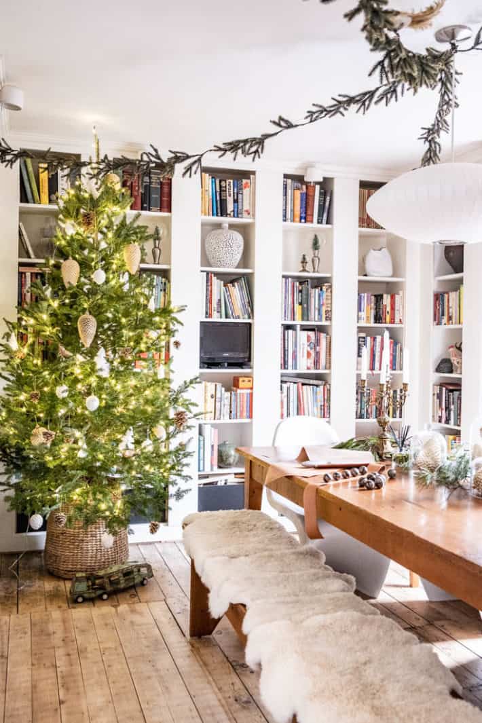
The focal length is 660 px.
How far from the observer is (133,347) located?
3.68 meters

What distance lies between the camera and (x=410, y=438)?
276 centimetres

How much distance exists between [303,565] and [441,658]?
2.90ft

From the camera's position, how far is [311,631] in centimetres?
180

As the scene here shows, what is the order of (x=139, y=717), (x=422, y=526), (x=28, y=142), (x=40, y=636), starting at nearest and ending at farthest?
(x=422, y=526) < (x=139, y=717) < (x=40, y=636) < (x=28, y=142)

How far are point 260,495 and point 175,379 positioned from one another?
1442 mm

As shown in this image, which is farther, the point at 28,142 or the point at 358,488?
the point at 28,142

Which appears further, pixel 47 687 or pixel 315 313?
pixel 315 313

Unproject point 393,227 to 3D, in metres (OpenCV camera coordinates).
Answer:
(0.57, -0.50, 2.47)

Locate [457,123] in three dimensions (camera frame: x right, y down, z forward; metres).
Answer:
(1.22, -1.34, 3.73)

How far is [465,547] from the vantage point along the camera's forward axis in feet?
5.34

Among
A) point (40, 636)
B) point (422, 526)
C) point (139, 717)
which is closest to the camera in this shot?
point (422, 526)

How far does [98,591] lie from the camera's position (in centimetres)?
331

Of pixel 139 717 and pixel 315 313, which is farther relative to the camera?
pixel 315 313

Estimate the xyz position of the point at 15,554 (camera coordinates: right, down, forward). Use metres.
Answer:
(-1.40, 1.20, 4.10)

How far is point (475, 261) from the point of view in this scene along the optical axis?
426 cm

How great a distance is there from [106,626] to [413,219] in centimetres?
220

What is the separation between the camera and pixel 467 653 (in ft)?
9.14

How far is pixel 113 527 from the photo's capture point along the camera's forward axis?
357 centimetres

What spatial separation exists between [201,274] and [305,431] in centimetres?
145

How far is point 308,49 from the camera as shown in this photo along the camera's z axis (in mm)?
2828

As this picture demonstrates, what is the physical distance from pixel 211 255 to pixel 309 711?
3.39 m

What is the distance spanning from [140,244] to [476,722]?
2.93 m
